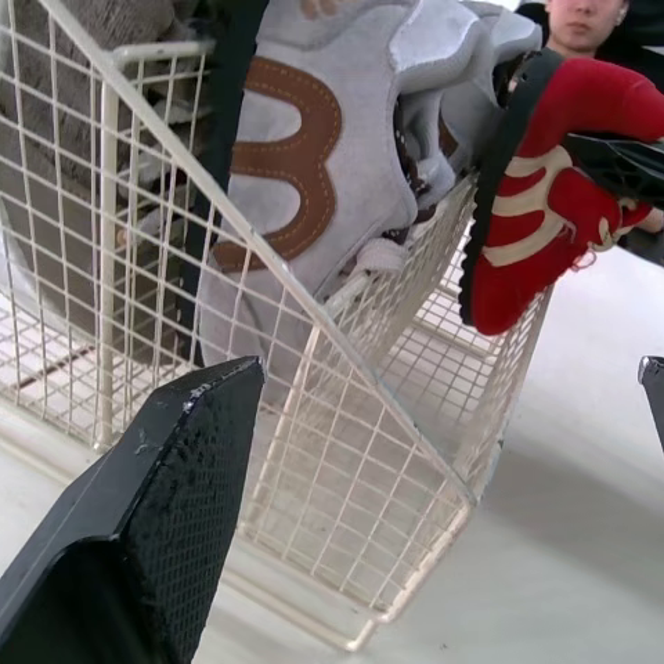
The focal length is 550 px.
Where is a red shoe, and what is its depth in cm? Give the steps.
Position in the image: (541, 213)
Opposite edges: (499, 333), (618, 67)
Span in pixels = sqrt((618 - 499)^2 + (333 - 67)^2) = 291 px
Physical span: about 14.2 cm
Depth = focal length * physical span / span in pixels = 550 * 14.2 / 291 = 26.8 cm
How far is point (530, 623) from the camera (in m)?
0.253
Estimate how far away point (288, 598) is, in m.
0.226
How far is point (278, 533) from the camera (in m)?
0.246
